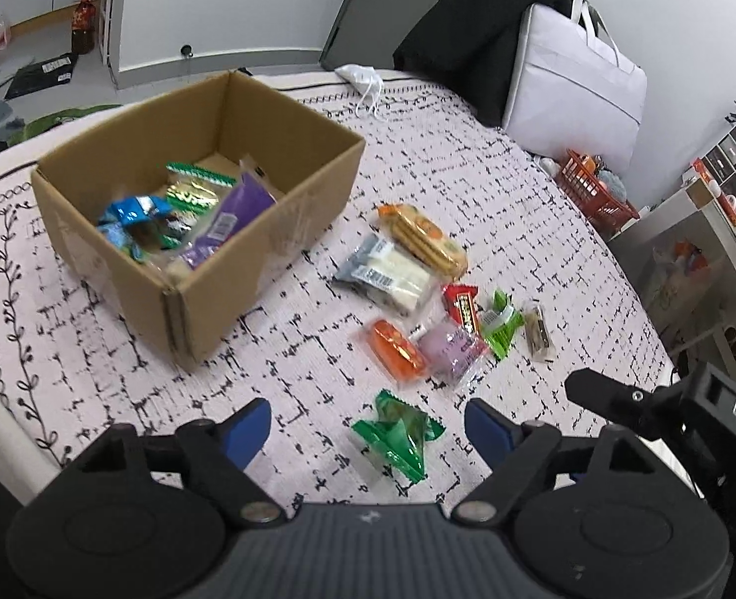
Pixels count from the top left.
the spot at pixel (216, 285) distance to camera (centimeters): 18
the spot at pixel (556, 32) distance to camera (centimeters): 46
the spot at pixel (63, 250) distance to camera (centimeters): 18
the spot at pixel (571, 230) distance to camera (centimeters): 51
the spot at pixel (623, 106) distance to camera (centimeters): 56
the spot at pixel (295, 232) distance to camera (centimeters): 25
